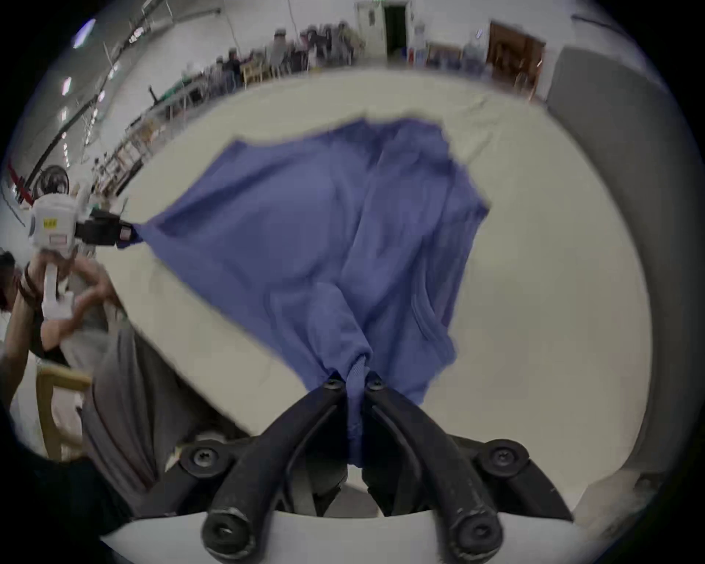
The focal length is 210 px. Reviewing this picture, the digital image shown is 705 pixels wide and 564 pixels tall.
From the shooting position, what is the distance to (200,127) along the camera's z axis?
0.556 m

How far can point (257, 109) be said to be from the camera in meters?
0.547

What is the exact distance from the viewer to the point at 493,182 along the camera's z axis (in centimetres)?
57.1

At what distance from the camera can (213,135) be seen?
0.549m
